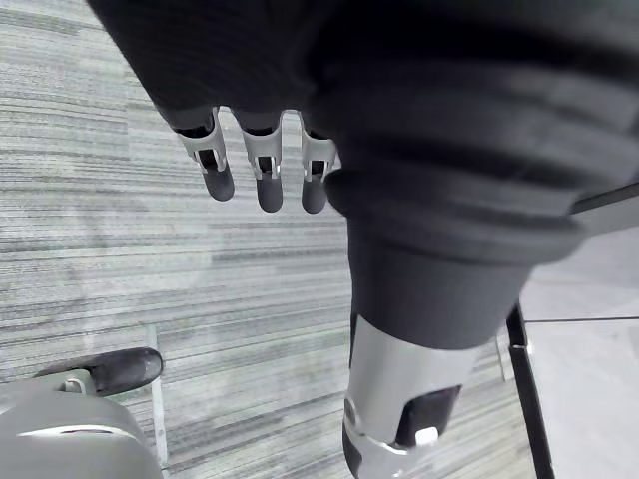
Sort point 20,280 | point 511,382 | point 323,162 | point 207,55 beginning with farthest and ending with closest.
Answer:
point 511,382 → point 20,280 → point 323,162 → point 207,55

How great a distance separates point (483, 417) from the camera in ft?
2.931

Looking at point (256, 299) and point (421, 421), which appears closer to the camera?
point (421, 421)

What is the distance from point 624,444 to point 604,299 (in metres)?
0.384

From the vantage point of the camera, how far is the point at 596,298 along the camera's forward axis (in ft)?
2.708

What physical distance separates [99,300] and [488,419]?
105.1 centimetres

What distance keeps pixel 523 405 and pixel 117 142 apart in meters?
1.366

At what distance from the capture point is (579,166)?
0.046 m

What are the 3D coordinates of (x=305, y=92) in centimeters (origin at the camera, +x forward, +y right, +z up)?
(6.0, -0.5, 3.1)

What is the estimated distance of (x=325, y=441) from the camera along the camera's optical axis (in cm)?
66.5

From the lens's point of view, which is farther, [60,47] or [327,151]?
[60,47]

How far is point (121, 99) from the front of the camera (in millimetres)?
637

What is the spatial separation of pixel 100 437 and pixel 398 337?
0.799 feet

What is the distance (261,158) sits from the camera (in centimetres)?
16.6

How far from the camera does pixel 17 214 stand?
0.526 meters

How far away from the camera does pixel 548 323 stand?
36.61 inches

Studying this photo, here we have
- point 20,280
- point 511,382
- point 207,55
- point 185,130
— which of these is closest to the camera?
point 207,55

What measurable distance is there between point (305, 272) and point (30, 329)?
0.502m

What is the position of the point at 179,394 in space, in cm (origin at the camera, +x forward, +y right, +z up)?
(55.7, -27.5, -27.3)

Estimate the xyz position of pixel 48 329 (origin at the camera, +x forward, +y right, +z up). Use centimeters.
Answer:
(51.3, -47.8, -14.2)

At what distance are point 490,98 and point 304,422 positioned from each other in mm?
732

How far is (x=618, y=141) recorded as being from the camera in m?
0.046

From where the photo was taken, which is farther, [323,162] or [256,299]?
[256,299]
